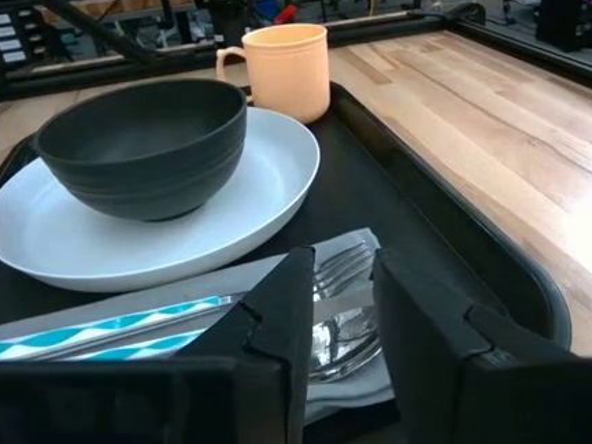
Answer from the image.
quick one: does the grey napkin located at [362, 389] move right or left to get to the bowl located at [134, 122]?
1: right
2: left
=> 2
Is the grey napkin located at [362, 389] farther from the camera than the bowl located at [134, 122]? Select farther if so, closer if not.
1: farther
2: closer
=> 2
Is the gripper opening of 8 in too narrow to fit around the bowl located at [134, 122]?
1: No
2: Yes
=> 1
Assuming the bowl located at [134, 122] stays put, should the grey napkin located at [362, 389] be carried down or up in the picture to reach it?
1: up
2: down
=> 1
